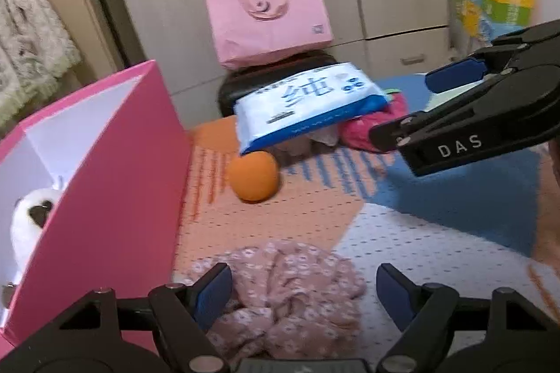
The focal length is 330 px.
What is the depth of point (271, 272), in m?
0.162
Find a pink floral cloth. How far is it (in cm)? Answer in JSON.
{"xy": [293, 305], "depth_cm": 14.7}
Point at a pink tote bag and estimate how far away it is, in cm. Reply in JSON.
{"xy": [268, 15], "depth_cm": 79.9}
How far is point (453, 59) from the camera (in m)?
1.064
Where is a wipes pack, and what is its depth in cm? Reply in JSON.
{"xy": [305, 102], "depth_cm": 25.3}
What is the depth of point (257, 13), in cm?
79.7
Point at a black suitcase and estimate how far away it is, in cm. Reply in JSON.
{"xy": [244, 82], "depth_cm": 85.6}
